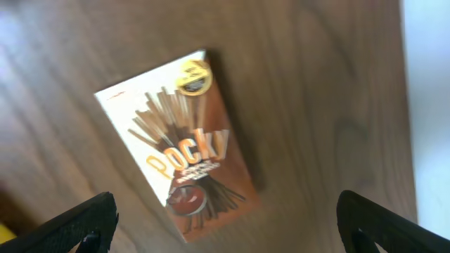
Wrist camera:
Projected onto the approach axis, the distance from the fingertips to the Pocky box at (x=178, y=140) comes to 0.08 m.
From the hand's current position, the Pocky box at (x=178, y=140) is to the left.
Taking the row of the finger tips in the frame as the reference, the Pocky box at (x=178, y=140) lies above it.
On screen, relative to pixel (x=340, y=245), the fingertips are higher.
